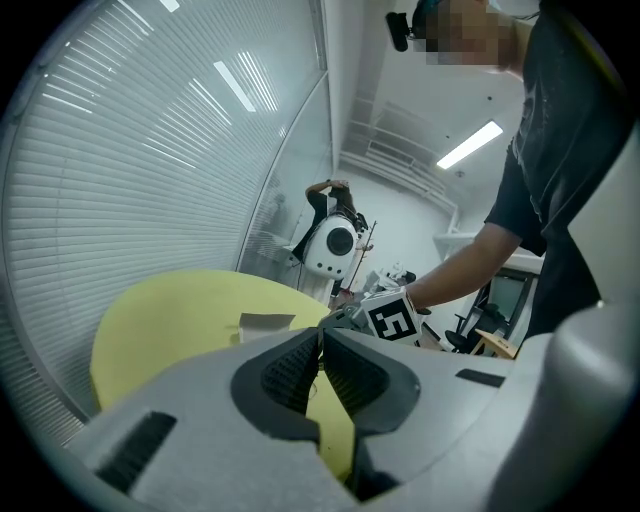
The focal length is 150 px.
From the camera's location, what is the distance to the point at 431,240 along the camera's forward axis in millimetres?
2703

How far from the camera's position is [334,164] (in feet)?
8.369

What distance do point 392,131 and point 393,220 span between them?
167.9 cm

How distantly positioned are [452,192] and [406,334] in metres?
3.561

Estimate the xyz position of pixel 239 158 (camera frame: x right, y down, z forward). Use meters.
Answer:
(-0.397, -0.472, 0.621)

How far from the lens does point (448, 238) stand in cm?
228.6

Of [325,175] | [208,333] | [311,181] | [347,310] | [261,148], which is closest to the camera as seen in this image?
[347,310]

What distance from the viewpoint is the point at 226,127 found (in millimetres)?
451

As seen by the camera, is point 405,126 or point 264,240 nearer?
point 264,240

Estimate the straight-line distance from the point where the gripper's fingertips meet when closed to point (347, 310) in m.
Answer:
0.134

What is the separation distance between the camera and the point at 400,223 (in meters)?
2.784

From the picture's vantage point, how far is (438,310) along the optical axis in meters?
2.360

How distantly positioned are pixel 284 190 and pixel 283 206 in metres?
0.159

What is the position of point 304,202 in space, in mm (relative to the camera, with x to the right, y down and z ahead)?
(-206, -687, 1943)

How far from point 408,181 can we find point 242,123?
2903 millimetres

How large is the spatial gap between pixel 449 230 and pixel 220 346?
3476 millimetres

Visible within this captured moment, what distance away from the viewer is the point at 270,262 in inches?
61.78

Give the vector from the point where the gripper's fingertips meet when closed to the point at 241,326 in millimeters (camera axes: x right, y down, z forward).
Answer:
(-226, 149, 260)

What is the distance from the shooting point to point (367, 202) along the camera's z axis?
2861mm

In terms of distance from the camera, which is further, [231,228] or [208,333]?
[231,228]

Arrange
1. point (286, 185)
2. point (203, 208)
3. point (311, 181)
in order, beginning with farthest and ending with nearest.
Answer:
point (311, 181) → point (286, 185) → point (203, 208)

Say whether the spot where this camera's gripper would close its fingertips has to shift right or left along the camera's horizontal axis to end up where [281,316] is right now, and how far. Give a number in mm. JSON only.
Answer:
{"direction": "left", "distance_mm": 122}

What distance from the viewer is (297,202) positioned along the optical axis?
5.496 feet

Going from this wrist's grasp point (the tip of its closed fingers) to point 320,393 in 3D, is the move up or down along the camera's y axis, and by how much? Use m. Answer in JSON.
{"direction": "down", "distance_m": 0.251}

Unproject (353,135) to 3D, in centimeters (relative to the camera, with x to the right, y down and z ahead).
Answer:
(65.2, -231.3, 246.6)

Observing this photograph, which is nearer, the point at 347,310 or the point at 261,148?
the point at 347,310

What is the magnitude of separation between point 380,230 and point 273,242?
219.2 cm
